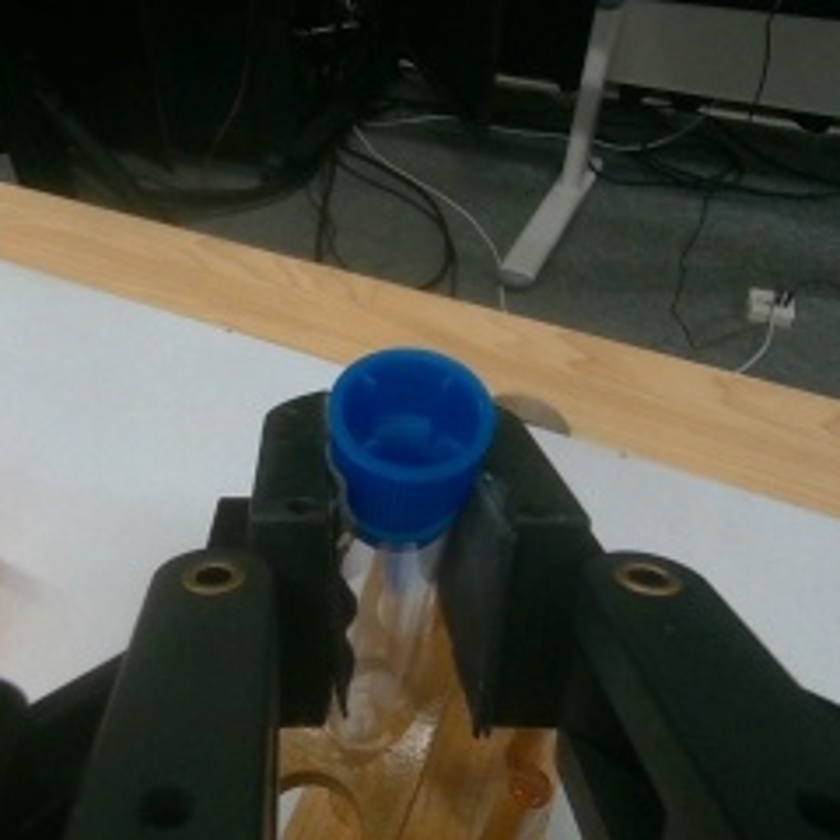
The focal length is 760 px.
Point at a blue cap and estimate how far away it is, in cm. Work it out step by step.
Location: (411, 414)
Edges: (413, 351), (413, 540)
Size in the image = 540 − 351 = 189 px
True size ≈ 2.2 cm
Depth = focal length × true size ÷ size in the image = 760 × 2.2 ÷ 189 = 8.8 cm
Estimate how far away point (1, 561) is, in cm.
30.5
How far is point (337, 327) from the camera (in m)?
0.429
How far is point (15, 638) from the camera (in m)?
0.281
